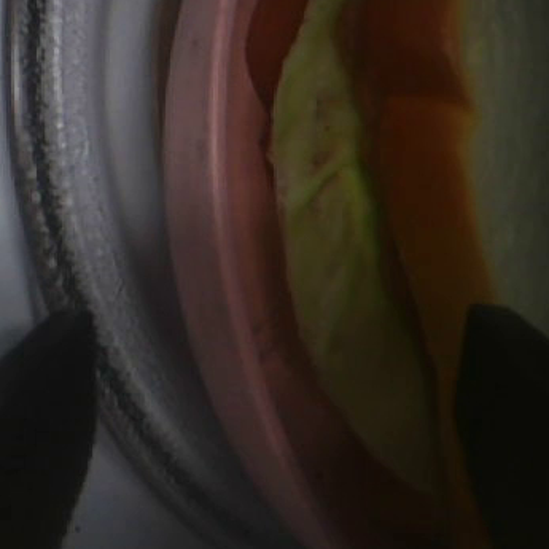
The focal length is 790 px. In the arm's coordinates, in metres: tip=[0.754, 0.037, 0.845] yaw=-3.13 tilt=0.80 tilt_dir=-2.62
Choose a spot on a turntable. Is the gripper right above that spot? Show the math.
Turntable: at (73, 126)
Where the gripper would land: (228, 353)
Error right in the image ≈ -0.009 m
Error up in the image ≈ 0.037 m
Image right, in the arm's axes = (cos(yaw), sin(yaw)) = (cos(-3.13), sin(-3.13)) = (-1.000, -0.012)
Image up, in the arm's axes = (-sin(yaw), cos(yaw)) = (0.012, -1.000)
Move = error right × image right + error up × image up = -0.009 × (-1.000, -0.012) + 0.037 × (0.012, -1.000) = (0.009, -0.037) m
New position = tip + move = (0.754, 0.037) + (0.009, -0.037) = (0.763, 0.000) m
Length of the move = √(0.009² + (-0.037)²) = 0.038 m
Lined up (within 0.02 m)? 0.038 ≥ 0.02, so no
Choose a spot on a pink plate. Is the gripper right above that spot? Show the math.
Pink plate: at (207, 207)
Where the gripper would land: (228, 353)
Error right in the image ≈ -0.003 m
Error up in the image ≈ 0.024 m
Image right, in the arm's axes = (cos(yaw), sin(yaw)) = (cos(-3.13), sin(-3.13)) = (-1.000, -0.012)
Image up, in the arm's axes = (-sin(yaw), cos(yaw)) = (0.012, -1.000)
Move = error right × image right + error up × image up = -0.003 × (-1.000, -0.012) + 0.024 × (0.012, -1.000) = (0.003, -0.024) m
New position = tip + move = (0.754, 0.037) + (0.003, -0.024) = (0.757, 0.013) m
Length of the move = √(0.003² + (-0.024)²) = 0.024 m
Lined up (within 0.02 m)? 0.024 ≥ 0.02, so no
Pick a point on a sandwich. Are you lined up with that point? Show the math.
Sandwich: at (533, 126)
Where the gripper would land: (228, 353)
Error right in the image ≈ 0.067 m
Error up in the image ≈ 0.039 m
Image right, in the arm's axes = (cos(yaw), sin(yaw)) = (cos(-3.13), sin(-3.13)) = (-1.000, -0.012)
Image up, in the arm's axes = (-sin(yaw), cos(yaw)) = (0.012, -1.000)
Move = error right × image right + error up × image up = 0.067 × (-1.000, -0.012) + 0.039 × (0.012, -1.000) = (-0.067, -0.040) m
New position = tip + move = (0.754, 0.037) + (-0.067, -0.040) = (0.687, -0.003) m
Length of the move = √((-0.067)² + (-0.040)²) = 0.078 m
Lined up (within 0.02 m)? 0.078 ≥ 0.02, so no
